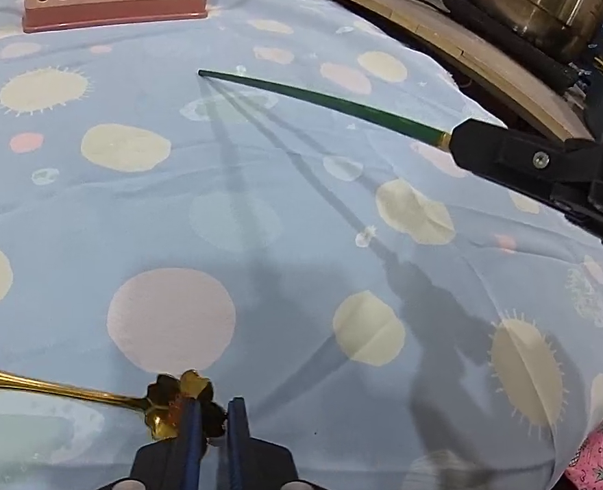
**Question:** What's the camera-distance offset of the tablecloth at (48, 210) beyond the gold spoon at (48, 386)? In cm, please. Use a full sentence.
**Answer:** Relative to the gold spoon at (48, 386), the tablecloth at (48, 210) is further back by 4.9 cm.

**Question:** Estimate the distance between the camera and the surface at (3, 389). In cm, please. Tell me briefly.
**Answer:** The surface at (3, 389) is at a depth of 10.8 cm.

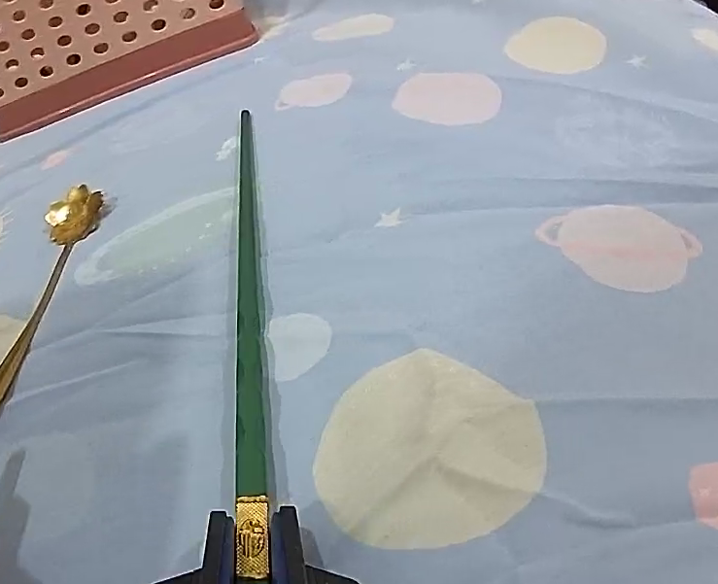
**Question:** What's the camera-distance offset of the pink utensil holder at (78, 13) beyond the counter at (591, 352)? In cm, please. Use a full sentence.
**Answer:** Relative to the counter at (591, 352), the pink utensil holder at (78, 13) is further back by 16.2 cm.

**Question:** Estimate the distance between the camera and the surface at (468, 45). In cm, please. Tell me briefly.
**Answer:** The surface at (468, 45) is at a depth of 29.0 cm.

